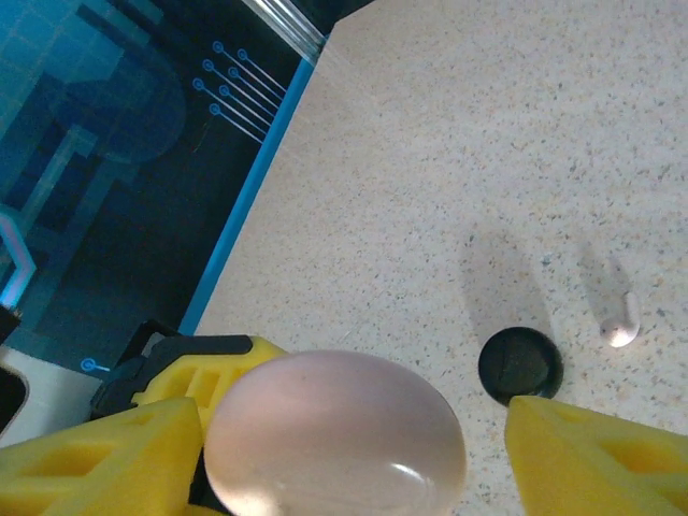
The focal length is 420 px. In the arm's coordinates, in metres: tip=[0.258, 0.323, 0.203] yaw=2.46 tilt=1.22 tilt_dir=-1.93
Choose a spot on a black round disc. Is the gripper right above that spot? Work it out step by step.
Black round disc: pixel (519, 362)
Going straight down, the gripper lands at: (351, 418)
Gap right in the image ~ -0.019 m, after correcting for the viewing angle (in raw pixels, the point is right of the landing spot)
Gap up in the image ~ 0.071 m
Image right, in the arm's axes = (cos(yaw), sin(yaw)) = (cos(2.46), sin(2.46)) = (-0.777, 0.630)
Image up, in the arm's axes = (-sin(yaw), cos(yaw)) = (-0.630, -0.777)
Move = gap right * image right + gap up * image up = -0.019 * (-0.777, 0.630) + 0.071 * (-0.630, -0.777) = (-0.030, -0.067) m
Goal = tip + move = (0.258, 0.323) + (-0.030, -0.067) = (0.228, 0.256) m
Distance to move = sqrt((-0.030)**2 + (-0.067)**2) = 0.073 m
Lined up (within 0.02 m)? 0.073 >= 0.02, so no
